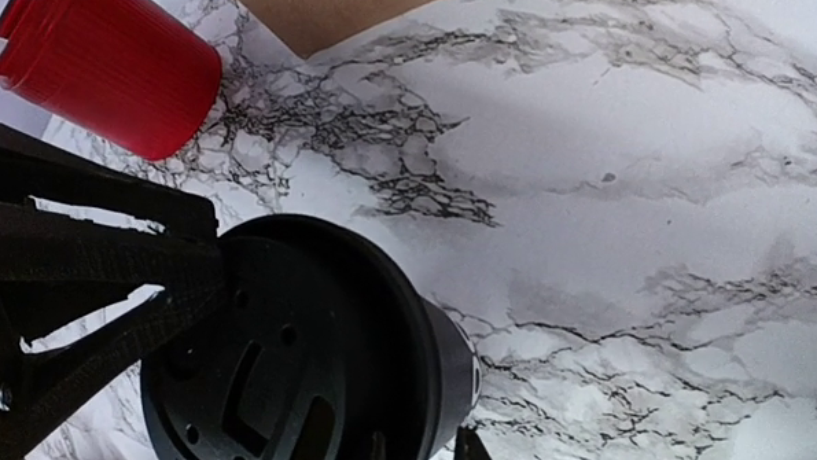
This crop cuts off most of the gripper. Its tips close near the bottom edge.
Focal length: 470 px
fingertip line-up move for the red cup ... Left: 19.2 centimeters, up: 7.5 centimeters
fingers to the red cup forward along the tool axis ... 18.8 centimeters
